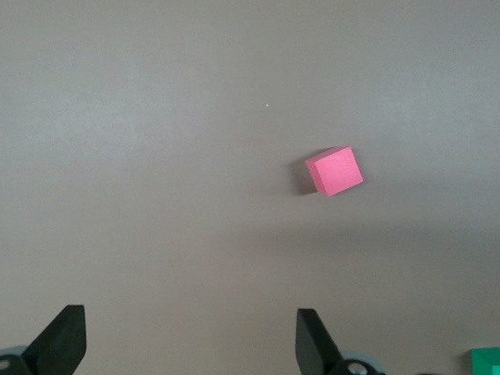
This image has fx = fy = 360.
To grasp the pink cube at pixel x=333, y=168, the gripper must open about 7 cm.
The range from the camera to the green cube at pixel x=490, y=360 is 61 cm.
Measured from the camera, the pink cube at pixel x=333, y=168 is 55 cm away.
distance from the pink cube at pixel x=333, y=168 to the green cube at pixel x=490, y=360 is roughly 44 cm
